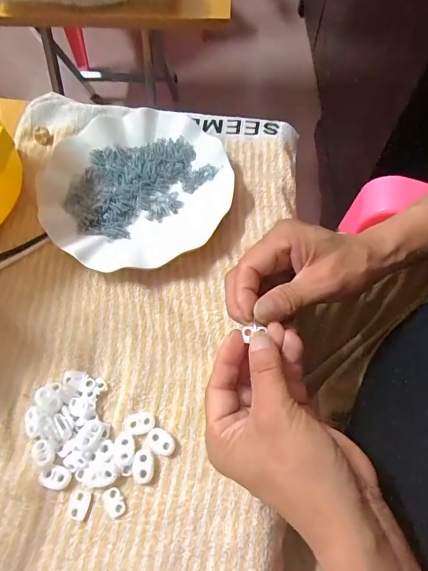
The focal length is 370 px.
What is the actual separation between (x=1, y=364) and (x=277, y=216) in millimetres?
280

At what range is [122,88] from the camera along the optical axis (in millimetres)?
1132

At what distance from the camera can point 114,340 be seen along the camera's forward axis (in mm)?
318

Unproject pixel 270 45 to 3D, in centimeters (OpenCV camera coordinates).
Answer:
(16.3, -69.2, 107.4)

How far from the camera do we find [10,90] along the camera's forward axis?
120.5 cm

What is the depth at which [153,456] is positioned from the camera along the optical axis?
0.277 metres

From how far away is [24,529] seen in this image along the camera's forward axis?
0.263 m

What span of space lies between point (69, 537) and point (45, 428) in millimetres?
76

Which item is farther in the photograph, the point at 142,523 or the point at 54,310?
the point at 54,310

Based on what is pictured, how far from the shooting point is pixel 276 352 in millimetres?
250

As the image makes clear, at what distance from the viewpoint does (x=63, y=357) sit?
31.2 centimetres

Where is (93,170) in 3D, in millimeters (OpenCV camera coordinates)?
(-122, -116, 377)

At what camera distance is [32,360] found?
310 mm

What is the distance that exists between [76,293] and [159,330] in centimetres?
8.5

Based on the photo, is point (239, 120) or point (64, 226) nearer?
point (64, 226)

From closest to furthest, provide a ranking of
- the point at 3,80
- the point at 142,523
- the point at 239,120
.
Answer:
the point at 142,523 < the point at 239,120 < the point at 3,80

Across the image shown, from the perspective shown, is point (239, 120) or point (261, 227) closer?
point (261, 227)

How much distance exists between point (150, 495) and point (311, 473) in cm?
13.2

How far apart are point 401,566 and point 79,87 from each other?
1.272 meters

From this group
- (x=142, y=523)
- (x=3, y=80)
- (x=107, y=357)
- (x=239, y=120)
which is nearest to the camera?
(x=142, y=523)

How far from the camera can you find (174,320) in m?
0.320

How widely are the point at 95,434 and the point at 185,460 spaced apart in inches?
2.76

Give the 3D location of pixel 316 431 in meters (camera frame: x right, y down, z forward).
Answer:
(0.059, 0.085, 0.216)
